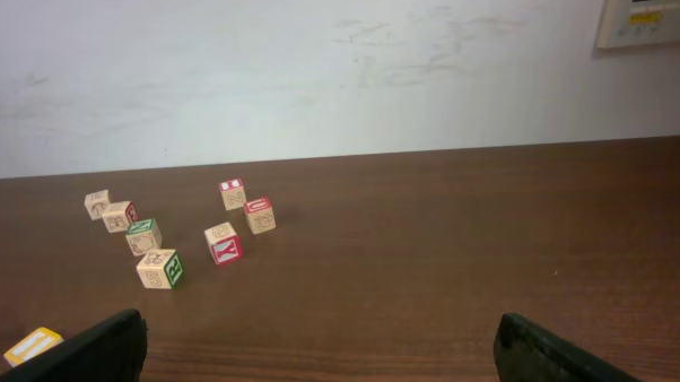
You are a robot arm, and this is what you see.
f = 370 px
**If a detector's box for the yellow block seen at [42, 339] landed squarely on the pale block seen at [159, 269], is the box displaced to the right or left of where it belongs?**
Right

**Starting at the yellow block seen at [42, 339] in the picture, which horizontal direction leads toward the pale block seen at [159, 269], left or right?**
Right

